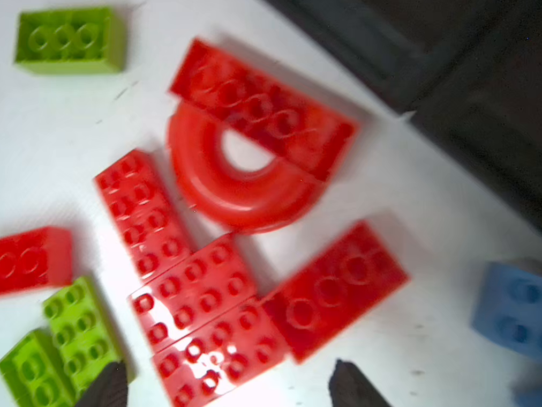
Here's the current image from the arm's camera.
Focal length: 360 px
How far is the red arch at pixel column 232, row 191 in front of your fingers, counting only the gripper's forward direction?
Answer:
approx. 0.107 m
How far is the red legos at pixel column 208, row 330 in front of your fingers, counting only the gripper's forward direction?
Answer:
approx. 0.067 m
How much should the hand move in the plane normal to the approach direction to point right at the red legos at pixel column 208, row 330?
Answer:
left: 0.009 m and down: 0.058 m
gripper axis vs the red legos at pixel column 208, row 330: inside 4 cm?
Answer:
no
